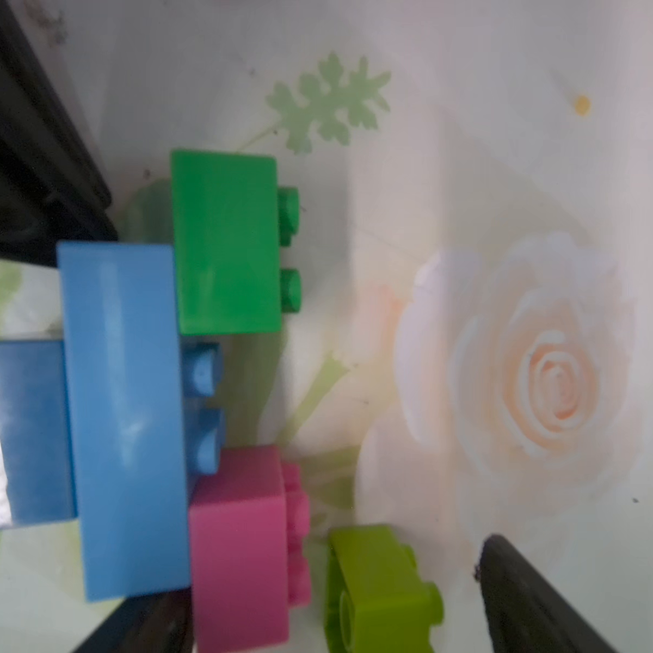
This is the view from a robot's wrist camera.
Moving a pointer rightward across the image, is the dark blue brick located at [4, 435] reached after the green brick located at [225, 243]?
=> no
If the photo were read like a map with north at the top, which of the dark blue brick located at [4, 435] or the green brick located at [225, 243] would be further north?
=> the green brick
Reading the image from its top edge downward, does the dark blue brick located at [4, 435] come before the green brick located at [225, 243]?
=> no
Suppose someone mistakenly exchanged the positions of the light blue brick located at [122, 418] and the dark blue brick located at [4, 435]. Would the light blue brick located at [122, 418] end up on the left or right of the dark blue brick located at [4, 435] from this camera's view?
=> left
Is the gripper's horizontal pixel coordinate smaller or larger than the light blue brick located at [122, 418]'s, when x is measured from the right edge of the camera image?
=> smaller
